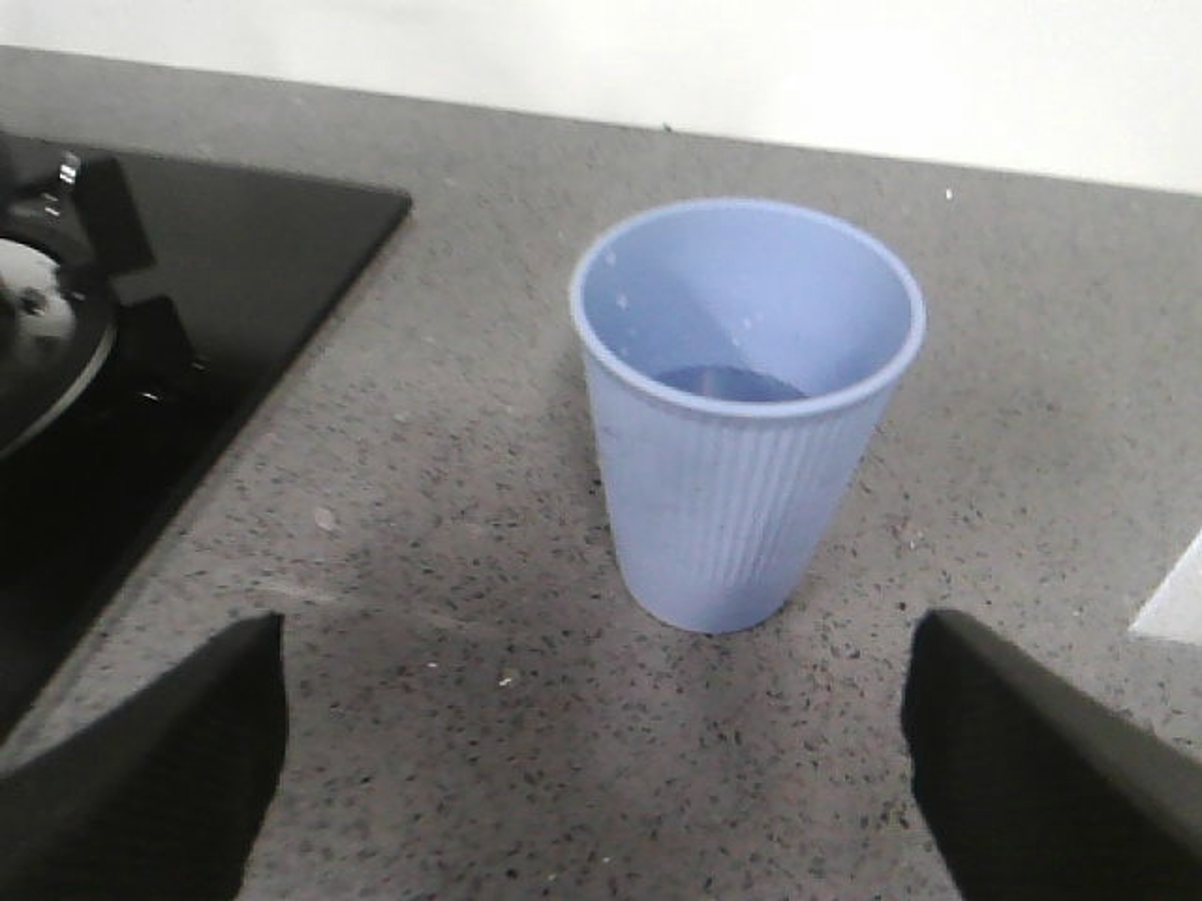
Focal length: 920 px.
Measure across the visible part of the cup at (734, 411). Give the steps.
Real size ≈ 7.5 cm
Edges: (575, 328), (853, 473)
Apparent size = √((853 - 575)² + (473 - 328)²) = 314 px
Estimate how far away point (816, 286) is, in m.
0.244
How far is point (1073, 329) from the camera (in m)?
0.372
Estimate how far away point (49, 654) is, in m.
0.260
